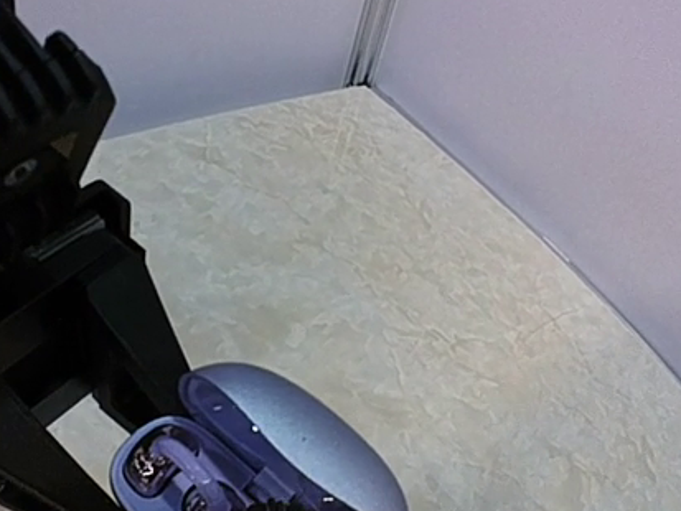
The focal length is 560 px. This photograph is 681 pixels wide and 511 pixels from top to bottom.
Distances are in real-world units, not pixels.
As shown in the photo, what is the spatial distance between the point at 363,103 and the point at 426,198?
0.646ft

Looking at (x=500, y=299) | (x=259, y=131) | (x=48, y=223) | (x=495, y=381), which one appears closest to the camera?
(x=48, y=223)

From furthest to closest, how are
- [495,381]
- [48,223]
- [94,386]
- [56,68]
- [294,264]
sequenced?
[294,264] → [495,381] → [94,386] → [48,223] → [56,68]

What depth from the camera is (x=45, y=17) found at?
476 mm

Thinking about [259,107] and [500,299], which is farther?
[259,107]

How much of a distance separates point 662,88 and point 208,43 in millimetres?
514

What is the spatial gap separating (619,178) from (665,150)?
6.6cm

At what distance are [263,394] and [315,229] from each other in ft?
1.467

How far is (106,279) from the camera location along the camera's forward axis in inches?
5.43

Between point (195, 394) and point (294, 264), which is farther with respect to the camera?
point (294, 264)

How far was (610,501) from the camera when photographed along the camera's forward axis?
418 millimetres

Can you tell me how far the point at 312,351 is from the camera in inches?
17.96

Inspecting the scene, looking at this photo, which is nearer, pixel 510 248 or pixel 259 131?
pixel 510 248

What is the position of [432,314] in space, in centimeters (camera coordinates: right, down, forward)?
(8.6, 5.4, 51.7)

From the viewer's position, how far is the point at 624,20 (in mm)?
493

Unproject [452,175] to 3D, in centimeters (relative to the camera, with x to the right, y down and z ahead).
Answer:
(13.9, -9.7, 68.2)

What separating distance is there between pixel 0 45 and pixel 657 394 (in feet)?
2.010

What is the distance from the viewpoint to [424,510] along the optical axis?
0.382 meters

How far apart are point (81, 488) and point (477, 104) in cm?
66.3

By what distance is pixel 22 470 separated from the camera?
10.7 centimetres

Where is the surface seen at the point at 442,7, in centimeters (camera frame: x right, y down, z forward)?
(13.8, -31.6, 67.0)

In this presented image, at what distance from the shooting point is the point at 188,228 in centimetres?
51.5

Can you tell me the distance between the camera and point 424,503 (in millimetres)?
385
